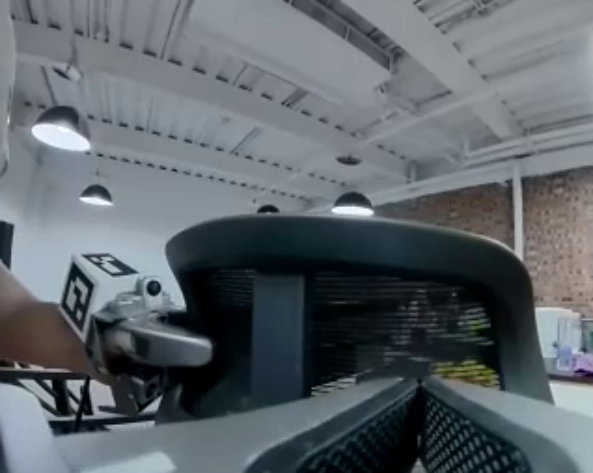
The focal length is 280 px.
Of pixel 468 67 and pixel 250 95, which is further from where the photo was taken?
pixel 250 95

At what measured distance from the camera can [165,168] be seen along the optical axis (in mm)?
5718

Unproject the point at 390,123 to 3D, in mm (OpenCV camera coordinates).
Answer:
(1069, -1407, 3214)

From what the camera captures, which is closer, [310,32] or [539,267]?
[310,32]

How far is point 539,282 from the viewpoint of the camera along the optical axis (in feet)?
7.472

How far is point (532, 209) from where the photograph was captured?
2.454 metres

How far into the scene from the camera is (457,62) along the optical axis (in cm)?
183.7

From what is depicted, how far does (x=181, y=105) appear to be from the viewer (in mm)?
3522

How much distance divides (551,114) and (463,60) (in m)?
1.423

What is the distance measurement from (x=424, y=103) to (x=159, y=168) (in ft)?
16.269

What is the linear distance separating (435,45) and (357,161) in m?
1.713

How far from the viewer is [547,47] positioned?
4.542 feet

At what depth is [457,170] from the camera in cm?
351.0

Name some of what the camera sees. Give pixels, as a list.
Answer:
- mesh backrest (351,306)

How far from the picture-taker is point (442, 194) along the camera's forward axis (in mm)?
3686

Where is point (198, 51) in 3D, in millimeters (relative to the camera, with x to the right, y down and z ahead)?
(-1003, -1642, 2488)

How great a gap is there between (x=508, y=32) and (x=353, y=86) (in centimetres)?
133.0

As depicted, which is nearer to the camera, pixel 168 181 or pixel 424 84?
pixel 424 84
